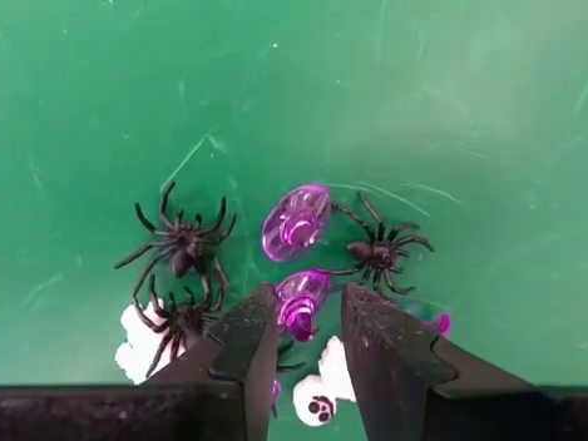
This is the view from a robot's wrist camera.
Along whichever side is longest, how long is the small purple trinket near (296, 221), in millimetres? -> 26 mm.
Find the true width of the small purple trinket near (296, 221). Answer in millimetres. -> 15 mm.
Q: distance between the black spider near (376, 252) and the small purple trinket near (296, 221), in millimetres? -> 26 mm.
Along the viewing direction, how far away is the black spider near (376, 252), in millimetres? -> 119 mm.
